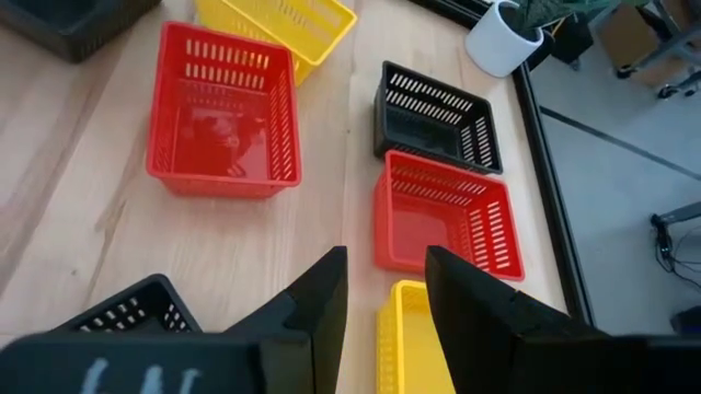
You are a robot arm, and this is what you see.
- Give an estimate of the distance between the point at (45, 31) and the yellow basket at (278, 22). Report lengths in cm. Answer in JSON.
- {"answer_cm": 23.8}
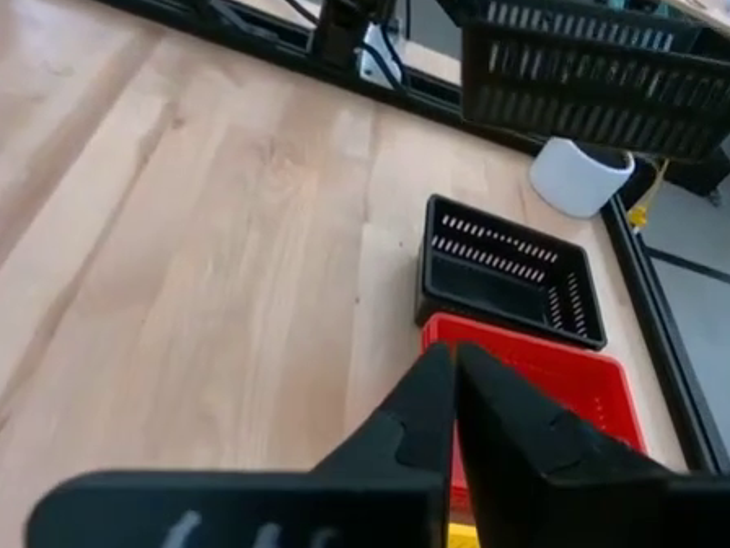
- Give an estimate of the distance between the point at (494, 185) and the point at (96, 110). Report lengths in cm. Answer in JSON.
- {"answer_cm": 39.7}
